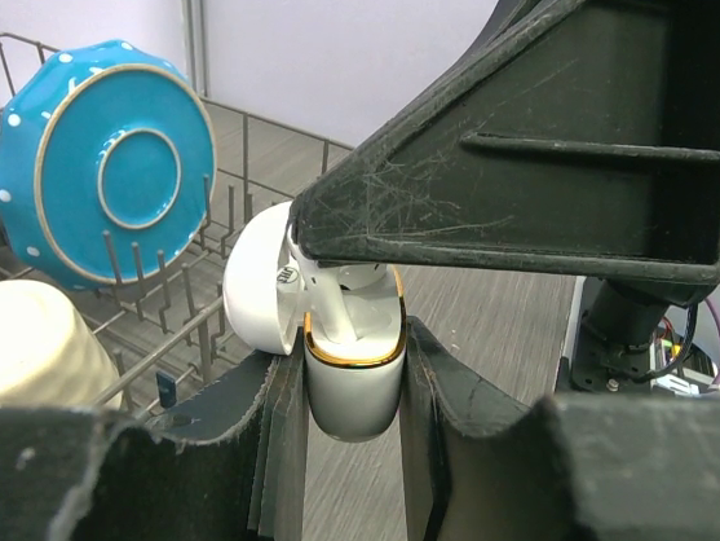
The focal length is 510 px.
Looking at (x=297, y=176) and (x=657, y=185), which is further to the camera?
(x=297, y=176)

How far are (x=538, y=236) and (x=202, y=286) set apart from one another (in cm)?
45.5

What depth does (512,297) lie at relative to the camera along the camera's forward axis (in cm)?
56.0

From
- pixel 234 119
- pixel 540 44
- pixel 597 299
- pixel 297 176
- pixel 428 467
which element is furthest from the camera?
pixel 234 119

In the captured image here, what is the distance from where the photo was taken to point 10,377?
255mm

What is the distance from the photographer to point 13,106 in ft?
1.039

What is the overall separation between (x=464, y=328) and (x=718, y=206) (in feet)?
1.391

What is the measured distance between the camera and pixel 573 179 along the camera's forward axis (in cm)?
9.6

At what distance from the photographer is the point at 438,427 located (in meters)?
0.069

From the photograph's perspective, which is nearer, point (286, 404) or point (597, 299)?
point (286, 404)

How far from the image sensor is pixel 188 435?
0.214 ft

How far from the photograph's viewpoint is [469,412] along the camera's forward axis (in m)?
0.078

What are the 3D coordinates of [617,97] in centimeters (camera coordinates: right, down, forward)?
(5.0, -3.4, 9.7)

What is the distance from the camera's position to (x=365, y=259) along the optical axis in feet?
0.296

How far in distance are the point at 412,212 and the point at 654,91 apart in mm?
55

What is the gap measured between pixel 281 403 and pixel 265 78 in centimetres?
89.0

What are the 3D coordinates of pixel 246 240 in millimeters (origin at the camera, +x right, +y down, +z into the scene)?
(-24, -6, 108)

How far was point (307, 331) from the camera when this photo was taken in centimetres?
10.8

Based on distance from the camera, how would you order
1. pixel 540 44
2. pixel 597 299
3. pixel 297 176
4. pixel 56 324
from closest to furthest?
pixel 540 44 < pixel 56 324 < pixel 597 299 < pixel 297 176

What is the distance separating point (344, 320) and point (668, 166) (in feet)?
0.230

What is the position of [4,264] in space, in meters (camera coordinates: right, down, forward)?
(-0.326, -0.005, 0.464)

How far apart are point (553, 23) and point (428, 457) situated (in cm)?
7.8

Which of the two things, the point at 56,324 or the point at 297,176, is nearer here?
the point at 56,324
